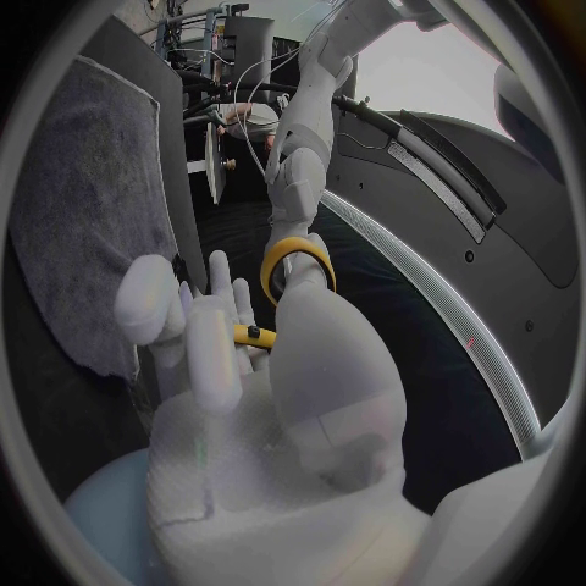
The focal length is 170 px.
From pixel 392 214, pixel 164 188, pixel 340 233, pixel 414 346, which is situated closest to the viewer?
pixel 164 188

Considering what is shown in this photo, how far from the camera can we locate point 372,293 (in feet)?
4.10

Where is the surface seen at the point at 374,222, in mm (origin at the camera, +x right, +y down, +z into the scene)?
(1001, -658, 1710)

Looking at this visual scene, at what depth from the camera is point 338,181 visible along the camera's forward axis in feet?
7.20

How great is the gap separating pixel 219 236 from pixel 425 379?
204.1 centimetres

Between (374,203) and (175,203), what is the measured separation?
6.406 feet

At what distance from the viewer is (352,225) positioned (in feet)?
6.92

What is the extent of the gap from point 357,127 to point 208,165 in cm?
176.9

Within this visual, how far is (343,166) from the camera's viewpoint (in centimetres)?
200.7

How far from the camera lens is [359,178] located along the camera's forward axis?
5.848ft

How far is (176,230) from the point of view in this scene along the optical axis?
354mm

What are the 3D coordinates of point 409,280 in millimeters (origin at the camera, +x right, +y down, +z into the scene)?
(1217, -103, 1393)

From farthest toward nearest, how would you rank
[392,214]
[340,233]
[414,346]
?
[340,233] > [392,214] > [414,346]

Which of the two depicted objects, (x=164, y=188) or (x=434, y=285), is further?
(x=434, y=285)

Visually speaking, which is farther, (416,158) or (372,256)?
(372,256)

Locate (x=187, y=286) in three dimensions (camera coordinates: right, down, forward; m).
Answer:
(-0.252, -0.013, 0.364)

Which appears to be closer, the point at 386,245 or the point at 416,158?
the point at 416,158

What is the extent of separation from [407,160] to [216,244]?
1573 mm

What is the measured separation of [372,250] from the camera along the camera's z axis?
174.5 cm

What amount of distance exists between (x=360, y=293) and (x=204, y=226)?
5.998 ft

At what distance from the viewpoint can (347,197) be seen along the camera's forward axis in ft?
6.87

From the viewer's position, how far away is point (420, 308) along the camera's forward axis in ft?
3.84

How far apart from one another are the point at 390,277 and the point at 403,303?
0.30m
